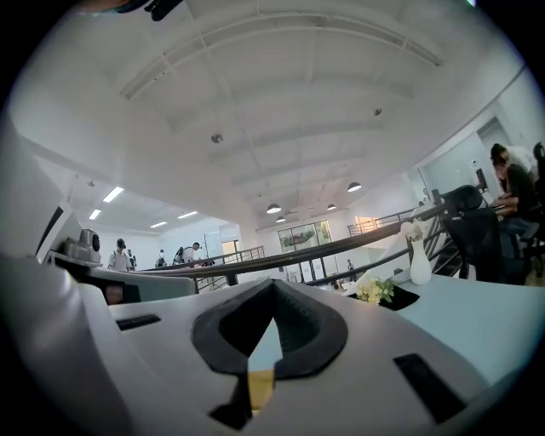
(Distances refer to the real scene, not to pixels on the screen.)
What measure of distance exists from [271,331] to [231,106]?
317.7cm

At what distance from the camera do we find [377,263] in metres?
0.768

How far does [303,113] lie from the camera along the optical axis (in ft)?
8.464

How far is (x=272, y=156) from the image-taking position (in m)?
4.031

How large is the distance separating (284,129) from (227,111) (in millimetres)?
1549

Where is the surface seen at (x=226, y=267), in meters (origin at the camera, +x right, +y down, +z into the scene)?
(-0.352, 0.377, 0.882)

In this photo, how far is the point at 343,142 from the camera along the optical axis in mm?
3765

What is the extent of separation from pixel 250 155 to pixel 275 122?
1326 millimetres

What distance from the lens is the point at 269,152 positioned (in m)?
3.791

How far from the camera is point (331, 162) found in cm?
469.3

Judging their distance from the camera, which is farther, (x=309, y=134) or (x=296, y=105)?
(x=309, y=134)

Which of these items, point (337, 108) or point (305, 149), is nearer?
point (337, 108)

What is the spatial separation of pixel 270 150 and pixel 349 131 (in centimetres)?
260.4

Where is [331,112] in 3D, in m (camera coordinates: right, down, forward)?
(1.479, -2.661, 2.589)

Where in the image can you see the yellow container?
(258, 388)

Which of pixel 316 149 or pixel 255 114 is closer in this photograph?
pixel 255 114

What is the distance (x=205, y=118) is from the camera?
6.796 feet

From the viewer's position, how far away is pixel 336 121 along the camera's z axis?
2869 millimetres
